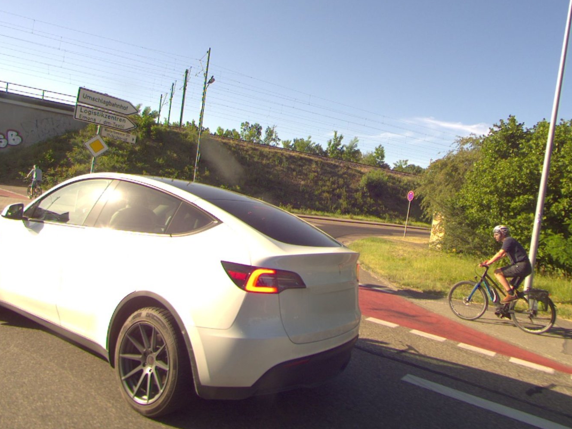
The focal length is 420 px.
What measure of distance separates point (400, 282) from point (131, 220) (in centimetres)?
948

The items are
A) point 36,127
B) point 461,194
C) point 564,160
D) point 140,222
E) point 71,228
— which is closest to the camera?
point 140,222

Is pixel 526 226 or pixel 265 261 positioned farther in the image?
pixel 526 226

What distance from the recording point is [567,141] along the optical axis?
43.2 feet

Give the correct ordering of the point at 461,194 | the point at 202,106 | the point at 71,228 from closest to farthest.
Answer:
the point at 71,228 → the point at 461,194 → the point at 202,106

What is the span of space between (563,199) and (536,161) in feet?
4.80

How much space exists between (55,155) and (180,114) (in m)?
20.8

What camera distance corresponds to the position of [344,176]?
161 feet

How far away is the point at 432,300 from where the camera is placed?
31.4 feet

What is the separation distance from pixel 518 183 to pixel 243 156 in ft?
107

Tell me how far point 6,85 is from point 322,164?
3071cm

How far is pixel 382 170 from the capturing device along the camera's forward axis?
2203 inches

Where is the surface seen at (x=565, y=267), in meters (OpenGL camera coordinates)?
(8.90, -1.64, -12.99)

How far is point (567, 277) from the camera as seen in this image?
1322 cm

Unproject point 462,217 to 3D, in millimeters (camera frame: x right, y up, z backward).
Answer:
(6348, -95, -14910)

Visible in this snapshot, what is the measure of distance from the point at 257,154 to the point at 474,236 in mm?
32632

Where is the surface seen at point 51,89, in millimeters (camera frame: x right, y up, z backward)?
(-5293, 2725, -9996)

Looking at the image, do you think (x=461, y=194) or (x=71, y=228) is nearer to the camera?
(x=71, y=228)

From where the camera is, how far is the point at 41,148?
119ft

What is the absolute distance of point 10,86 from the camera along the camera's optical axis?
37.4 meters

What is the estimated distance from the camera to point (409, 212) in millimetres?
47703

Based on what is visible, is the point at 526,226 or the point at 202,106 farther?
the point at 202,106

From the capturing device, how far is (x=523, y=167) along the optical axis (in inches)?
550
